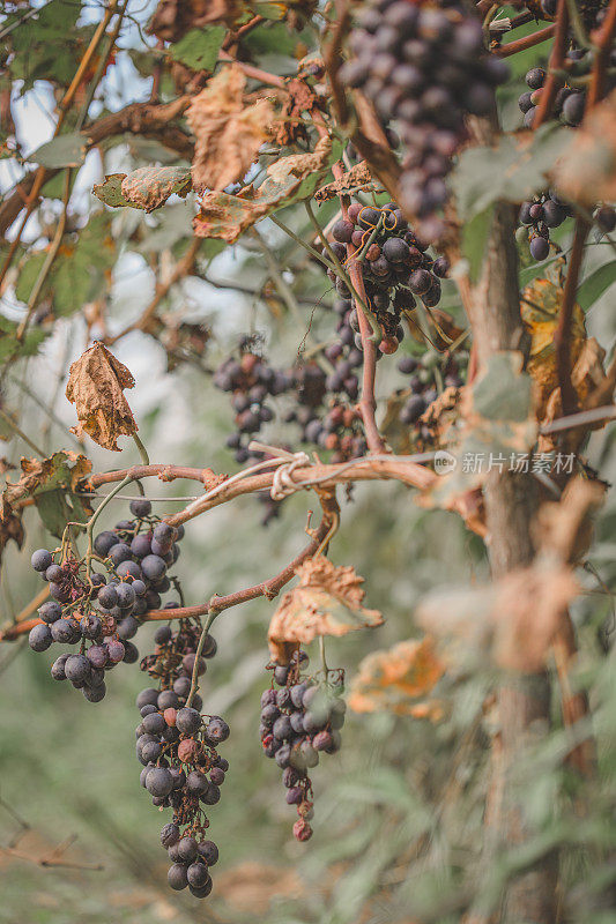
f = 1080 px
In this picture, how far from the camera is the wilted leaf seen at [502, 618]? I need it in m. Just the number. 0.479
Width across the bunch of grapes seen at [182, 753], please. I need it in m. Just the number. 0.052
If you measured the bunch of grapes seen at [182, 753] with a tape, what would you get along its longest side? I need it in m. Just the number. 0.178
Guess how far the bunch of grapes seen at [182, 753] is from the lens. I need it in m. Just the number. 0.693
